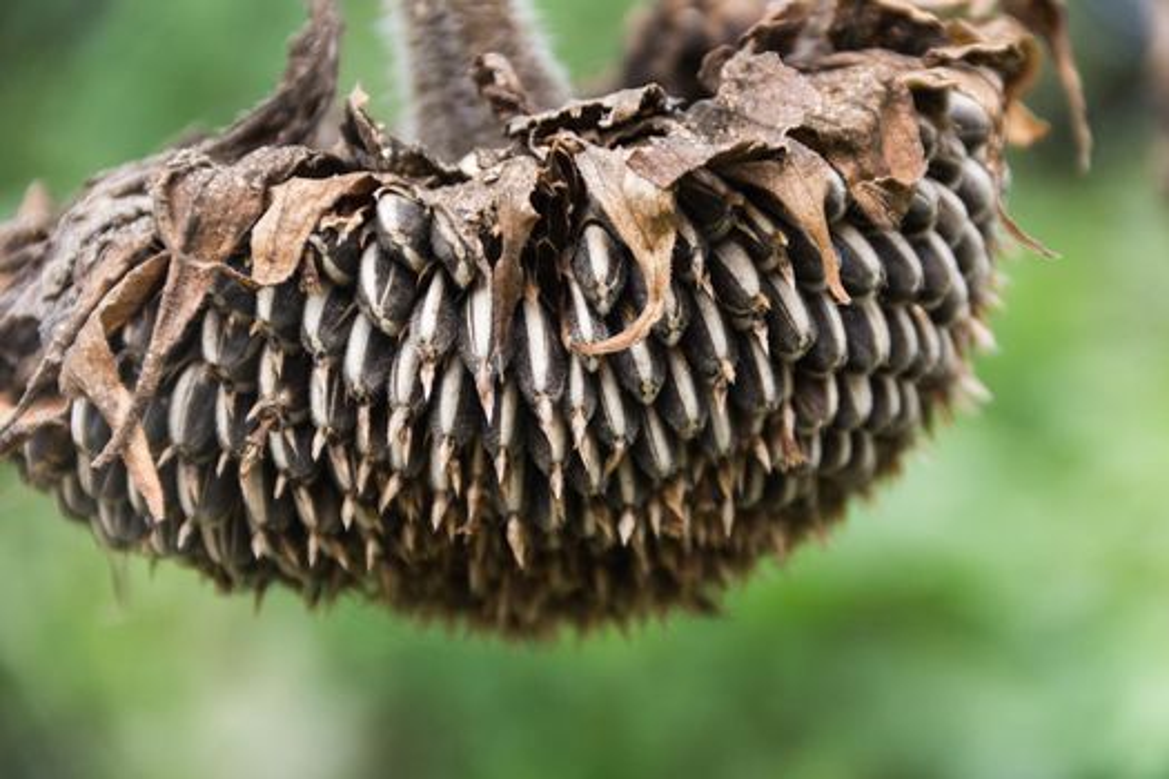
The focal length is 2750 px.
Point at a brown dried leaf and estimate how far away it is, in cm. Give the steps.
Location: (199, 248)
Edge pixels: (96, 466), (263, 148)
Span in the image = sqrt((263 - 96)**2 + (466 - 148)**2) = 359 px
Physical span ~ 3.7 cm
Depth = focal length * physical span / span in the image = 2750 * 3.7 / 359 = 28.3 cm
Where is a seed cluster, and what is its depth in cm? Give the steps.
Location: (551, 421)
Edge pixels: (36, 481), (991, 301)
Span in the image = sqrt((991 - 36)**2 + (481 - 301)**2) = 972 px
Physical span ~ 10.5 cm
Depth = focal length * physical span / span in the image = 2750 * 10.5 / 972 = 29.7 cm
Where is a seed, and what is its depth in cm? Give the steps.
Location: (539, 359)
Edge pixels: (531, 288), (546, 432)
Span in the image = sqrt((546 - 531)**2 + (432 - 288)**2) = 145 px
Physical span ~ 1.5 cm
Depth = focal length * physical span / span in the image = 2750 * 1.5 / 145 = 28.4 cm
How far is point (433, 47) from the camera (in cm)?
31.9
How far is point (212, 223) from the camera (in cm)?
28.6
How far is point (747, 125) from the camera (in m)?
0.29
